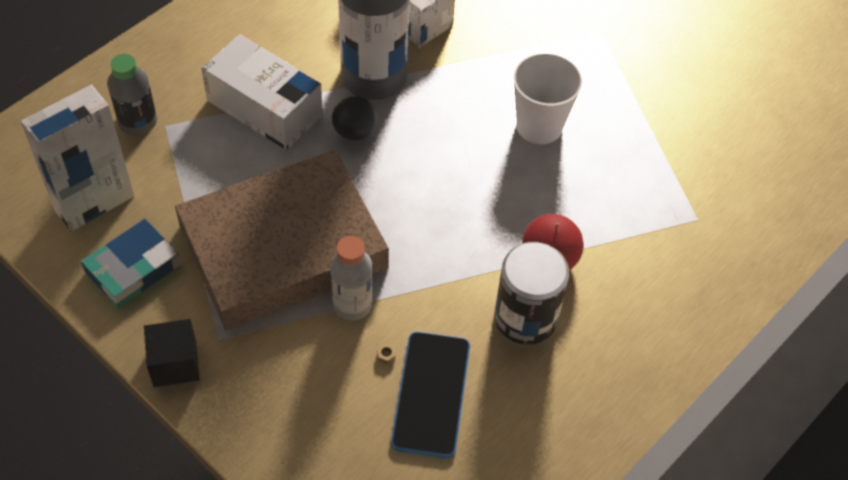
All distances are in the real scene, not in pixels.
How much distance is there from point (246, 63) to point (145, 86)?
0.130m

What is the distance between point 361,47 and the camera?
1.514 metres

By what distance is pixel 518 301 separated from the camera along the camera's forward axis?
1323 millimetres

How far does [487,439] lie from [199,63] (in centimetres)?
64.9

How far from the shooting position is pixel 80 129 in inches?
53.10

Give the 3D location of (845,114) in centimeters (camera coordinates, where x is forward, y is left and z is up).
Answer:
(160.7, -55.6, 16.6)

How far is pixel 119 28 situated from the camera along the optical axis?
8.912 feet

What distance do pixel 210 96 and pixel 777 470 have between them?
1249mm

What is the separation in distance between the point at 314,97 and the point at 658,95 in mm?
456

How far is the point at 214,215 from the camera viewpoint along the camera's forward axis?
1.430m

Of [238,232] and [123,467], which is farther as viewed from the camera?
[123,467]

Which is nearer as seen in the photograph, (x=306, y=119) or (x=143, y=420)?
(x=306, y=119)

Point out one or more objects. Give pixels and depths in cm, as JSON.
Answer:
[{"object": "bottle", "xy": [131, 96], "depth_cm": 148.7}, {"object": "phone", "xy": [431, 395], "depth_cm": 135.2}]

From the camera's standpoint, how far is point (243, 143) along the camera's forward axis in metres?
1.547

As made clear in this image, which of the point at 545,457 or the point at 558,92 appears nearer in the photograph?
the point at 545,457

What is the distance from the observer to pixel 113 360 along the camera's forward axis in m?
1.372

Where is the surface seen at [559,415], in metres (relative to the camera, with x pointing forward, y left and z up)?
(1.352, -0.150, -0.195)

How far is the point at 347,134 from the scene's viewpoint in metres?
1.523
